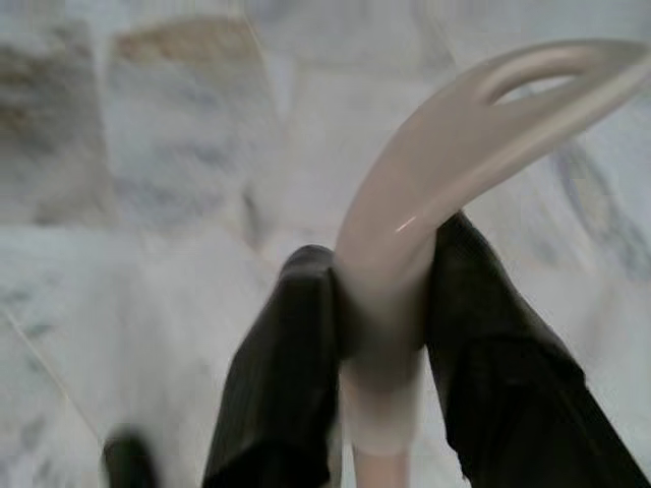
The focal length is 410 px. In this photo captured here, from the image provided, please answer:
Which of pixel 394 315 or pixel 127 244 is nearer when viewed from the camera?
pixel 394 315

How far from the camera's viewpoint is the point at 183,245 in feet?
2.444

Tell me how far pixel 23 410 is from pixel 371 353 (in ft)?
2.790

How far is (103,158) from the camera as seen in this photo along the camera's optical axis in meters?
0.825

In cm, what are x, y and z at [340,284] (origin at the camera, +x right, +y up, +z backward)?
(0.3, -0.8, -7.5)

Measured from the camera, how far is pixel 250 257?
0.725m

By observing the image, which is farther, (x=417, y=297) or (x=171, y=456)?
(x=171, y=456)

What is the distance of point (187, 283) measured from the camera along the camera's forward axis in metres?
0.722

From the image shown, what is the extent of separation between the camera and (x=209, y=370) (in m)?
0.687

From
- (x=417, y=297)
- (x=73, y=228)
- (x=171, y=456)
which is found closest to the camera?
(x=417, y=297)

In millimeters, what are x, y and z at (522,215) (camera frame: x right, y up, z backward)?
(354, 45, -743)

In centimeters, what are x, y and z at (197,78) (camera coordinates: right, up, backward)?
(-25.9, 32.7, -83.6)

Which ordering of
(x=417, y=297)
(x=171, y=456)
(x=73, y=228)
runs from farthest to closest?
(x=73, y=228) > (x=171, y=456) > (x=417, y=297)

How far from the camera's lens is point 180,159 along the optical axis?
80.3cm

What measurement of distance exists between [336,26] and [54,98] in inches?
23.67

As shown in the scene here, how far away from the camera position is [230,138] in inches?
31.66

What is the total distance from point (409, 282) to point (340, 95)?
80.8 cm

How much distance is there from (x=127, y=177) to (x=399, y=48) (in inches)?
23.66

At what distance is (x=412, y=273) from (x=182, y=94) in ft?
2.864

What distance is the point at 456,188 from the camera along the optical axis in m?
0.061

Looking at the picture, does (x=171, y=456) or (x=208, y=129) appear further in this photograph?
(x=208, y=129)

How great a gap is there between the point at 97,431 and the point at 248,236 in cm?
40.5

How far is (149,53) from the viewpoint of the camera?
2.798 feet
